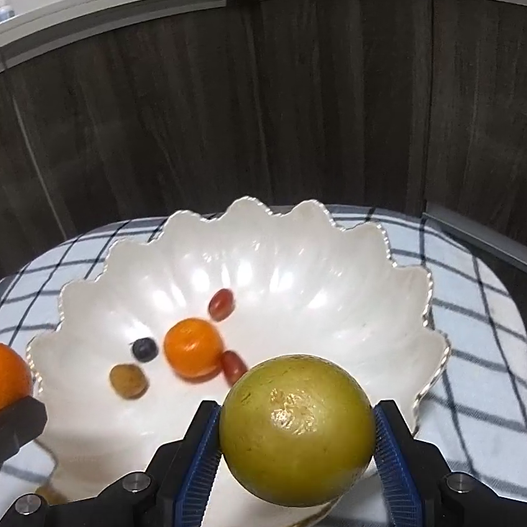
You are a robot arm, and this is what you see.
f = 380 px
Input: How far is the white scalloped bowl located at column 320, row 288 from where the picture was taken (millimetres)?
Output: 319
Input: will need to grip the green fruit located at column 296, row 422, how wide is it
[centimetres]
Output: 4.2
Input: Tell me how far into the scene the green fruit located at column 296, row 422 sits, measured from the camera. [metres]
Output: 0.092
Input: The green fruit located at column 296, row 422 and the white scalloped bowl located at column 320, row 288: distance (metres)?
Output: 0.232
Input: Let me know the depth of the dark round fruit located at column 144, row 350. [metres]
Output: 0.291
